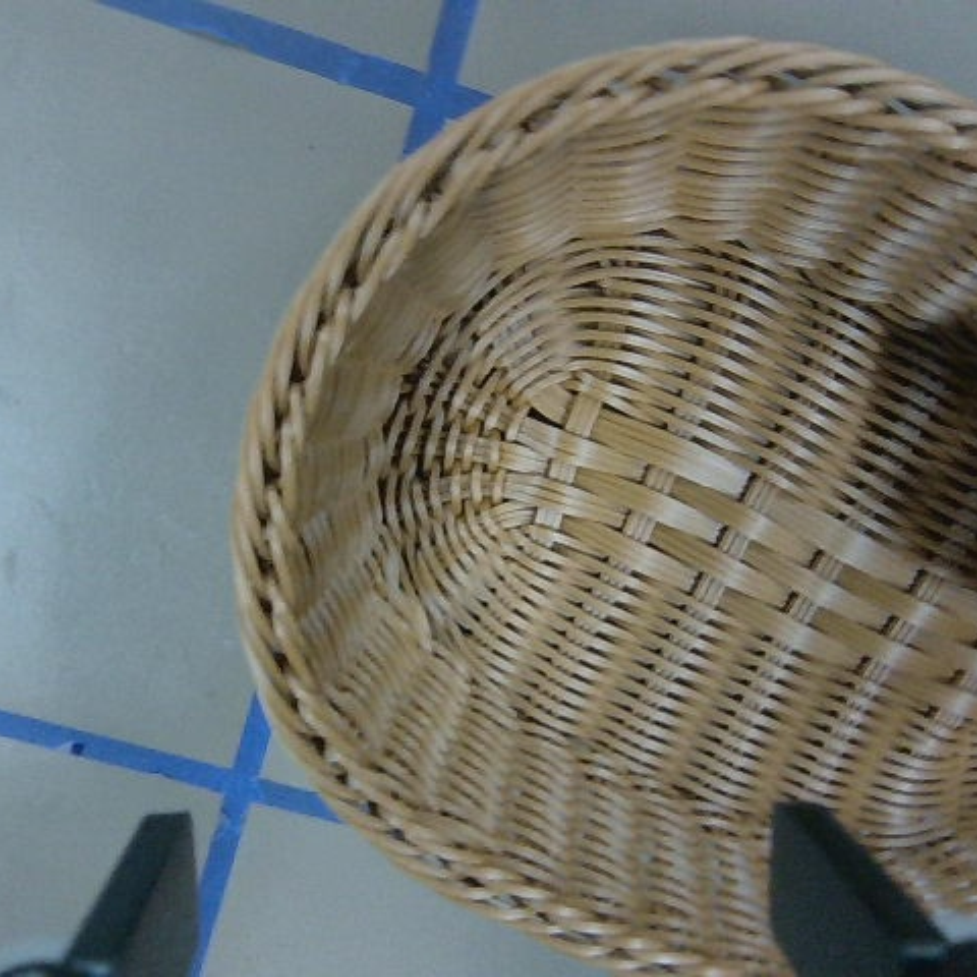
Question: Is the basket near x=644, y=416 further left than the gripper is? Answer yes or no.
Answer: no

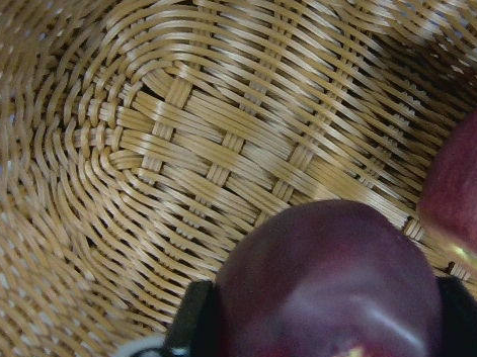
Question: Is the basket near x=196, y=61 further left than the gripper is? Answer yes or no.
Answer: yes

